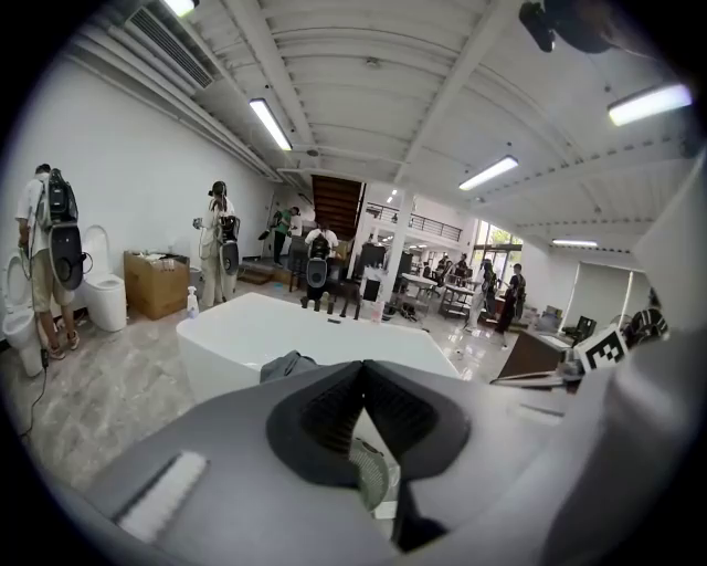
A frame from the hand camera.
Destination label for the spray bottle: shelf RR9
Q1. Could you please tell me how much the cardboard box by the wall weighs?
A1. I'm afraid the photo can't show how much the box weighs.

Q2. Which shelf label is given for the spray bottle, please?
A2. Shelf RR9

Q3. Kindly provide the distance between the cloth at column 288, row 364 and pixel column 366, row 181.
A3. 364 cm

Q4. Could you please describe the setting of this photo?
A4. It is a large indoor space with white walls, a shiny tiled floor and strip lights on the ceiling.

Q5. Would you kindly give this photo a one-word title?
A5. Workshop

Q6. camera to pixel column 366, row 181 longer than camera to the cloth at column 288, row 364?
A6. yes

